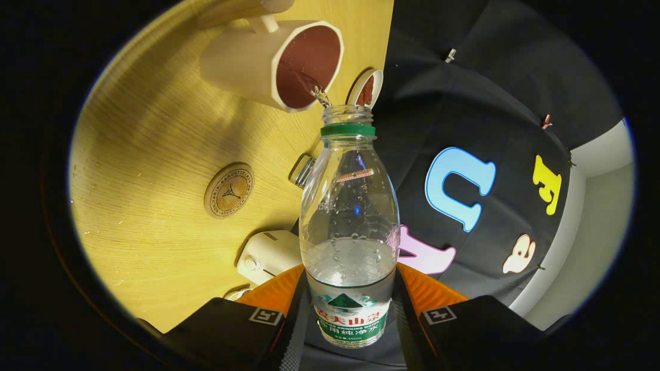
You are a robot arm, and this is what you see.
viewer distance to pixel (402,247) - 0.638m
depth of pixel (340,148) - 0.100m
Distance (pixel (227,184), the round cork coaster at (228,190)) - 0.012m
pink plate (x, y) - pink plate not found
